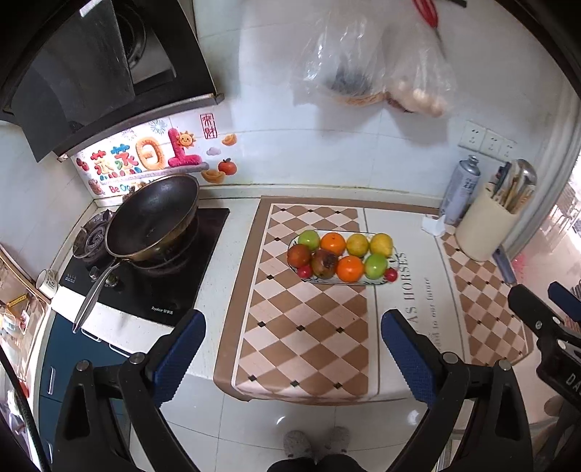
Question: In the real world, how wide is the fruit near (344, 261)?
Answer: 6.2 cm

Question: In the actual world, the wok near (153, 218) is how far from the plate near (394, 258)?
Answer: 69.1 cm

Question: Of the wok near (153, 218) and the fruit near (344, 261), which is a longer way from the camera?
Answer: the wok

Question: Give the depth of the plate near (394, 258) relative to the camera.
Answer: 51.1 cm

